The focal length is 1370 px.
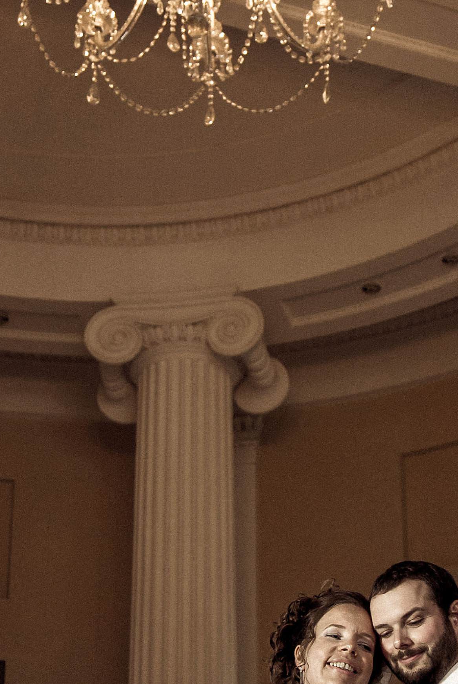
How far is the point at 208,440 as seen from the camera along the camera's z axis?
28.3 feet

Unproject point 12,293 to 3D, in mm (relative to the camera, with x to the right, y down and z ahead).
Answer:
(-1403, -317, 8860)

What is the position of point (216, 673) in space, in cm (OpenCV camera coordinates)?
(-7, 192, 794)

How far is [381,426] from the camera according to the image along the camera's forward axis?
947cm

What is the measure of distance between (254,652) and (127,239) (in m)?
2.87

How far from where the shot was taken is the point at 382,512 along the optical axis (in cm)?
918

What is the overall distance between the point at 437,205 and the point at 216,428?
1973mm

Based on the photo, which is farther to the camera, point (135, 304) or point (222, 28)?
point (135, 304)

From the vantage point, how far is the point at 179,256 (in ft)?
29.8

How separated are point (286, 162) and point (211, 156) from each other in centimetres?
48

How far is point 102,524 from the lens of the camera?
960cm

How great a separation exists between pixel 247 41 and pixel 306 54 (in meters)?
0.90

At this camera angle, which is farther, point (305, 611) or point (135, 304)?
point (135, 304)

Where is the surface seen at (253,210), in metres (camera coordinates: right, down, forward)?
(0.16, -0.87, 9.01)

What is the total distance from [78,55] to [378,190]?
2106 millimetres

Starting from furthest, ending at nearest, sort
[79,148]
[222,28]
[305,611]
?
[79,148]
[222,28]
[305,611]

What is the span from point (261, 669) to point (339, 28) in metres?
4.86

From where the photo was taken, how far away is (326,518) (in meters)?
9.35

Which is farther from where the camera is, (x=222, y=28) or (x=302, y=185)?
(x=302, y=185)

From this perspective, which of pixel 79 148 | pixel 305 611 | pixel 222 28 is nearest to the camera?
pixel 305 611

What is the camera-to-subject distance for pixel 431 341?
947cm

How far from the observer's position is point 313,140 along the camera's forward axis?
849 cm

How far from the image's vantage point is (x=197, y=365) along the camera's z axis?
8.74 m
